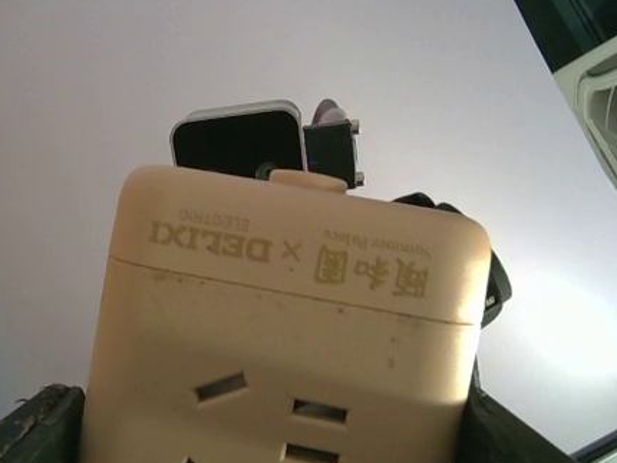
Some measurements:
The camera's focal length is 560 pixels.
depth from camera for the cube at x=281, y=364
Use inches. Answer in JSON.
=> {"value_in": 3.1}
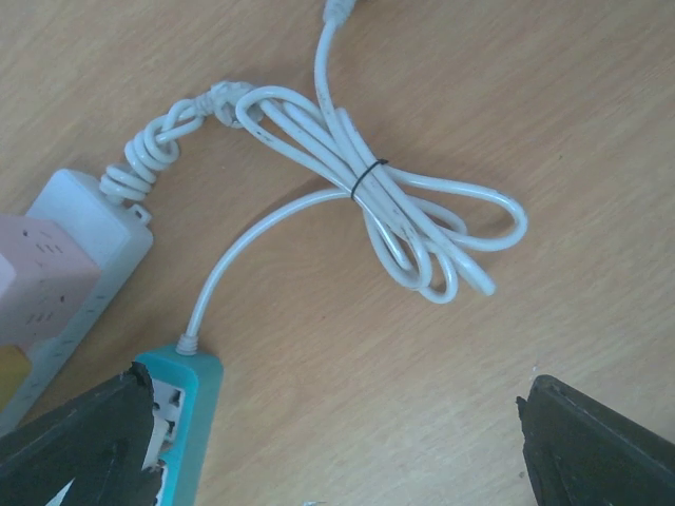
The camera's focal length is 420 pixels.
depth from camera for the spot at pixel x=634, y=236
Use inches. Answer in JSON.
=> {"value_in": 9.0}
